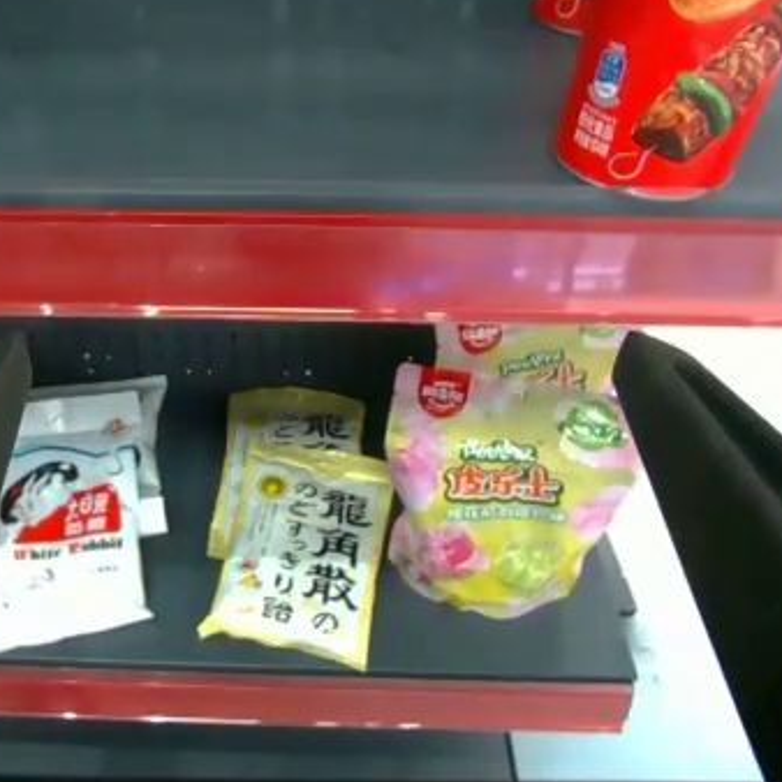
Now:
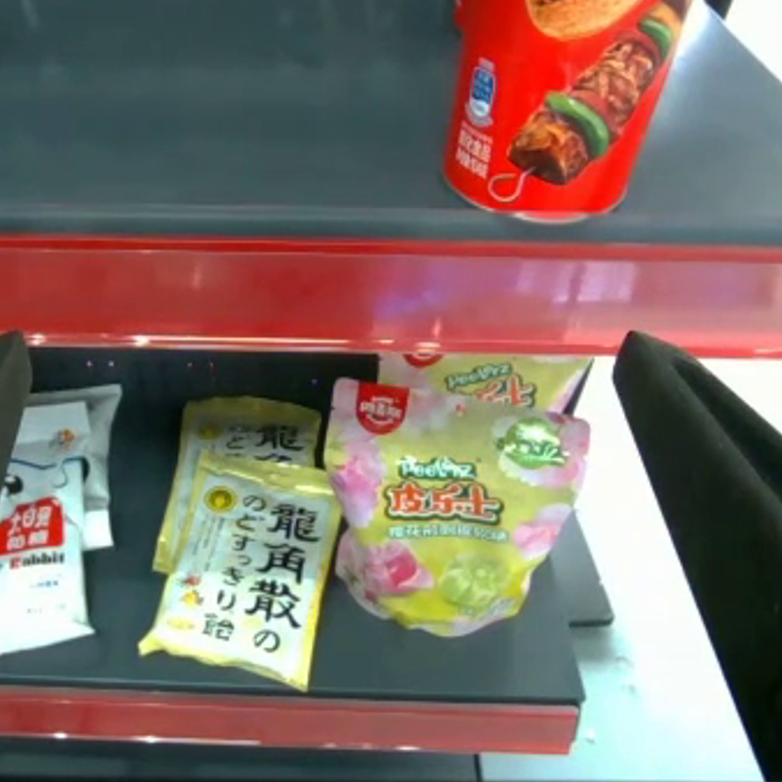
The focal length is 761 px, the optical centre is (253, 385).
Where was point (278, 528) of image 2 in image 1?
[331, 514]
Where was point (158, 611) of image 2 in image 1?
[216, 595]
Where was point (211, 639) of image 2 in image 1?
[271, 622]
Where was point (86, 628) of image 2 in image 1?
[145, 612]
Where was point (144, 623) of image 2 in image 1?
[202, 607]
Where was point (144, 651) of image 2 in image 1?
[204, 633]
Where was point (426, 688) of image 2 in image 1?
[481, 668]
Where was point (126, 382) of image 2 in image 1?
[180, 371]
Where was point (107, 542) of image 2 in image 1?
[162, 528]
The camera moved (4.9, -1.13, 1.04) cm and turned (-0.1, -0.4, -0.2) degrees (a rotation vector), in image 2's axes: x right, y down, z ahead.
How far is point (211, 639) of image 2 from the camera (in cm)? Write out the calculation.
Match in image 1: (271, 622)
Lens distortion: small
Without the rotation = (271, 622) rotated by (0.1, 0.4, 0.2) degrees = (275, 621)
Parallax in x = 275 − 211 = 64 px
Pixels from centre = 275 − 253 = 22 px
Depth = (focal length × move right − pixels from centre × move ahead) / parallax = (761 × 4.9 − 22 × 1.04) / 64 = (3728.9 − 22.88) / 64 = 3706.02 / 64 = 57.9 cm
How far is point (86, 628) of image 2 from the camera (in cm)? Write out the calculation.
Match in image 1: (145, 612)
Lens distortion: small
Without the rotation = (145, 612) rotated by (0.1, 0.4, 0.2) degrees = (150, 610)
Parallax in x = 150 − 86 = 64 px
Pixels from centre = 150 − 253 = -103 px
Depth = (focal length × move right − pixels from centre × move ahead) / parallax = (761 × 4.9 − (-103) × 1.04) / 64 = (3728.9 − (-107.12)) / 64 = 3836.02 / 64 = 59.9 cm
